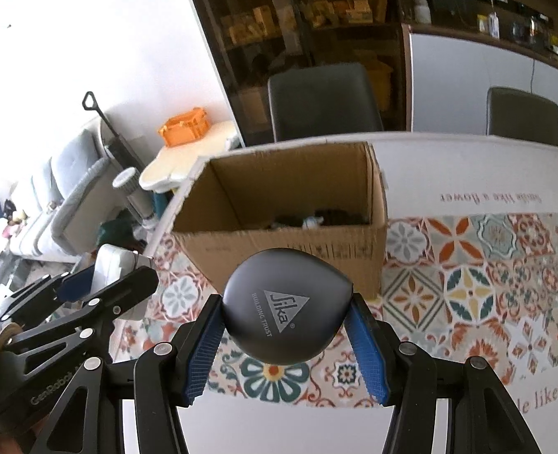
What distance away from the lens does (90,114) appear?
1.568 metres

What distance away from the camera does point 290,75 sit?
802mm

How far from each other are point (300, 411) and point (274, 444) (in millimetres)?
54

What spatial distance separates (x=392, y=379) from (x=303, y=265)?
59 mm

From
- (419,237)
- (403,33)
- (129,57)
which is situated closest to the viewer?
(419,237)

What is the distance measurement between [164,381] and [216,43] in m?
1.273

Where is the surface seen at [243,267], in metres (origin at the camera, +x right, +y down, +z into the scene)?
(-0.016, 0.018, 0.111)

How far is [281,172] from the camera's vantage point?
1.189 ft

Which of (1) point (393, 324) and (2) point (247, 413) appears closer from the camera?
(2) point (247, 413)

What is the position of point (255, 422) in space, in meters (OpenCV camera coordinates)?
(-0.030, 0.238, 0.244)

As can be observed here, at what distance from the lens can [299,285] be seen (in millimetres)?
104

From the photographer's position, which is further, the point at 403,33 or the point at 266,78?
the point at 266,78

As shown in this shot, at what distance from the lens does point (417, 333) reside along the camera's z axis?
0.270m

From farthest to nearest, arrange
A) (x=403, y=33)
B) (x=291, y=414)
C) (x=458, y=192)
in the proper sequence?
(x=403, y=33), (x=458, y=192), (x=291, y=414)

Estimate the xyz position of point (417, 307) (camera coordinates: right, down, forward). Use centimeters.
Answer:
(18.5, 10.7, 29.2)

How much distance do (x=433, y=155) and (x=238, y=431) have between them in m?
0.630

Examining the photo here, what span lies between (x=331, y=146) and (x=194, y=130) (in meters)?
1.329

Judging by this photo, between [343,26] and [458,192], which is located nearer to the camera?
[458,192]

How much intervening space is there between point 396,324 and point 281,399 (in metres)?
0.172

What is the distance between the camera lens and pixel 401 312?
29.5cm

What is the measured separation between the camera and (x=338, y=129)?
34.02 inches

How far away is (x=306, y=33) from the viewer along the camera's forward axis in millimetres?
871

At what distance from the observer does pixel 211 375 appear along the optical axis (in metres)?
0.297
